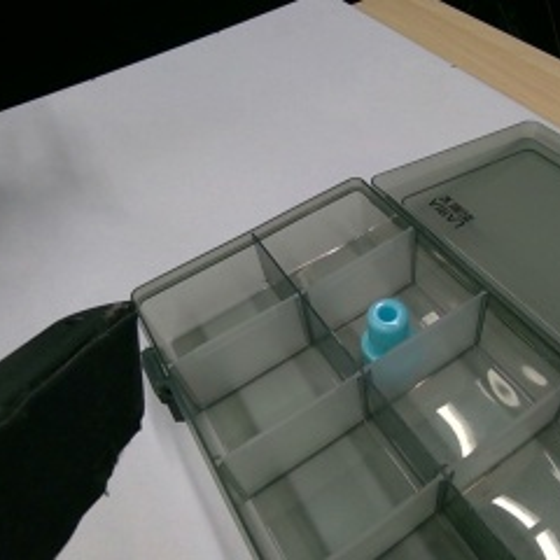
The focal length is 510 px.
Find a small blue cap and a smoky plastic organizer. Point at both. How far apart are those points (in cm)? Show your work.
Small blue cap: at (388, 327), depth ~ 21.1 cm
Smoky plastic organizer: at (311, 421), depth ~ 19.6 cm
Gap in the image plane ~ 4.7 cm
Depth gap = 21.1 - 19.6 = 1.5 cm
Total distance = sqrt(gap in the image plane**2 + depth gap**2) = sqrt(4.7**2 + 1.5**2) = 4.9 cm
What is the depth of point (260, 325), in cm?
22.1
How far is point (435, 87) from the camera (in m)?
0.388
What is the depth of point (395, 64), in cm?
41.6
